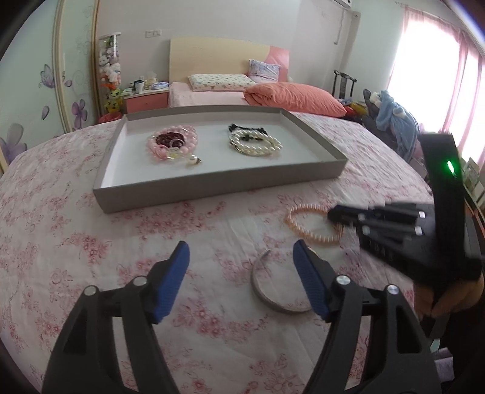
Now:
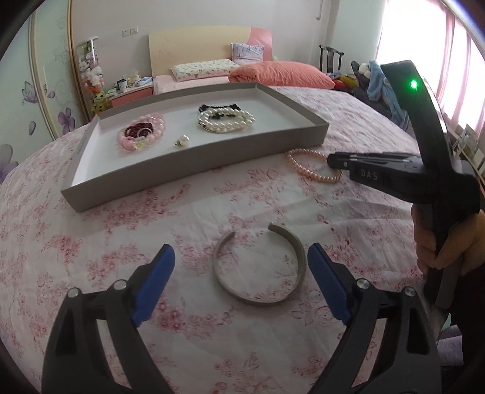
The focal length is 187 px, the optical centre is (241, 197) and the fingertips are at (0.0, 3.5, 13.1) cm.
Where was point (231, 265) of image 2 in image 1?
[265, 278]
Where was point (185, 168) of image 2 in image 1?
[223, 187]
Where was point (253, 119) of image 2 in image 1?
[281, 146]
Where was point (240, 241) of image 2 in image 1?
[273, 258]
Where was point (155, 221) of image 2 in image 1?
[193, 234]
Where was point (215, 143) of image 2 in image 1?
[250, 167]
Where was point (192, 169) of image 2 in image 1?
[229, 188]
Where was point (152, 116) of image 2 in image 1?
[184, 128]
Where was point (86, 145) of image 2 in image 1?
[114, 144]
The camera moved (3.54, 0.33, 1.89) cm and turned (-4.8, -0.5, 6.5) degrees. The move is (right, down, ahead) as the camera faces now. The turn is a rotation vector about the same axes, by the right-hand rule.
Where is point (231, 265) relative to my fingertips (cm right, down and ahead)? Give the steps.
In image 1: (265, 278)
Lens distortion: too large to triangulate
Depth ≈ 12.9 cm
Right of the camera ≈ -0.7 cm
Down from the camera ≈ 4.9 cm
Offset = (right, down, depth) - fingertips = (-0.7, 4.9, 12.9) - (0.0, 3.5, 13.1) = (-0.7, 1.4, -0.2) cm
Would closing now pinch that exact spot? maybe
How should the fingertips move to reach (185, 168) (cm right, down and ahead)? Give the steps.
In image 1: (223, 187)
Lens distortion: small
With the camera's turn undone = (223, 187) rotated by (4.8, 0.5, -6.5) degrees = (223, 173)
Disparity in x = 223 - 185 = 38 px
Pixels from centre = 223 - 241 = -18 px
Depth = (focal length * move right - pixels from centre * move ahead) / disparity = (187 * 3.54 - (-18) * 1.89) / 38 = (661.98 - (-34.02)) / 38 = 696 / 38 = 18.3 cm
Right of the camera ≈ -5.8 cm
Down from the camera ≈ -3.0 cm
Offset = (right, down, depth) - fingertips = (-5.8, -3.0, 18.3) - (0.0, 3.5, 13.1) = (-5.8, -6.5, 5.2) cm
Would closing now pinch that exact spot? no
